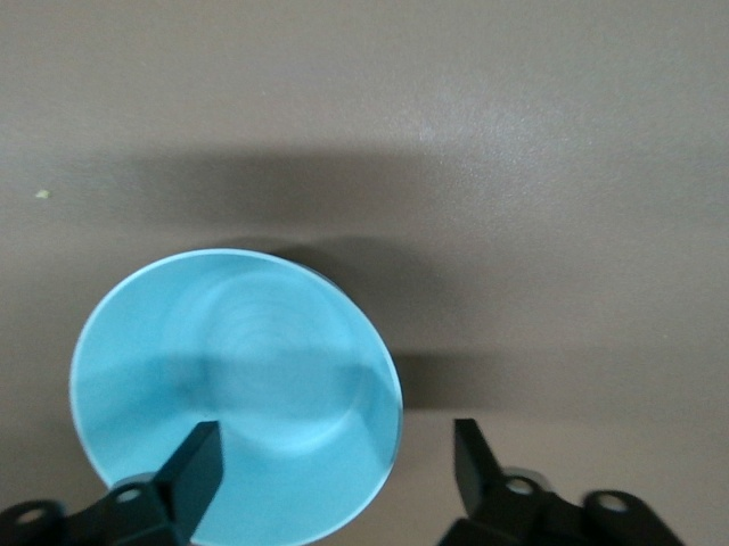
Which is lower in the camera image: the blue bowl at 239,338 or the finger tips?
the finger tips
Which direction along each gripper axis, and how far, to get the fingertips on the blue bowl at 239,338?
left 0.047 meters, then up 0.026 meters, then forward 0.042 meters
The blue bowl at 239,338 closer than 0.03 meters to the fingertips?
no
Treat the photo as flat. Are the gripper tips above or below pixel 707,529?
above
